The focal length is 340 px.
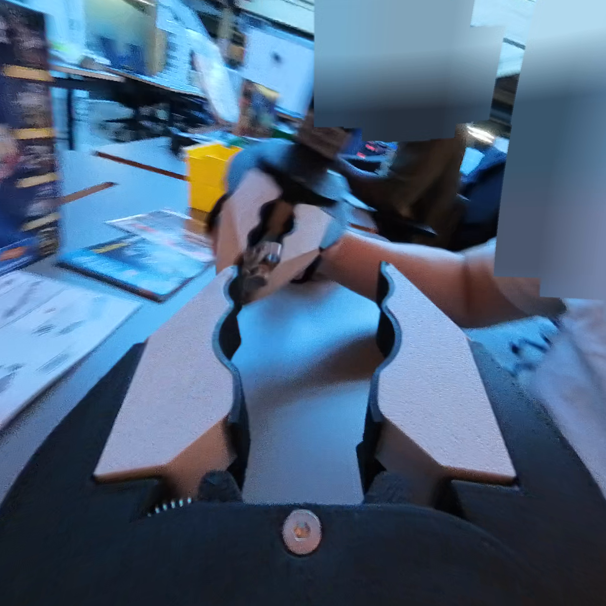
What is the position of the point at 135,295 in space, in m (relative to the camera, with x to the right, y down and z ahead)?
(-0.177, -0.007, 0.363)

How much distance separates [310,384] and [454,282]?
22.5 cm

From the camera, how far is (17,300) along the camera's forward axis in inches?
12.00

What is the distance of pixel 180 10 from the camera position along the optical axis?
1.221 m

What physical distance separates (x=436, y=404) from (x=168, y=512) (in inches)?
2.17

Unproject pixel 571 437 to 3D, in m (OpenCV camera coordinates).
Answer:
(0.208, 0.104, 0.255)

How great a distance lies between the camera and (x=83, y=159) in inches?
28.46

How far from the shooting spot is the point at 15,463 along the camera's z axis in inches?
7.70

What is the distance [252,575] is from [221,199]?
0.218 meters

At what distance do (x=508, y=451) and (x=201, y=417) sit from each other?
0.062 metres

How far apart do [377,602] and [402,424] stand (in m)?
0.031

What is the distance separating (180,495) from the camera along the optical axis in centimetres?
6.7

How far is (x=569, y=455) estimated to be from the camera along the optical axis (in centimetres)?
6.3

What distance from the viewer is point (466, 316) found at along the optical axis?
1.380 feet

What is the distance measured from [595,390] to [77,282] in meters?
0.473

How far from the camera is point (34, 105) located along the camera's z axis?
0.982ft

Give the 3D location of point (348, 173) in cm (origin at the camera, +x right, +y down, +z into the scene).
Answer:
(15.2, -42.1, 108.3)

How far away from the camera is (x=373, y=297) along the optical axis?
40.1 centimetres
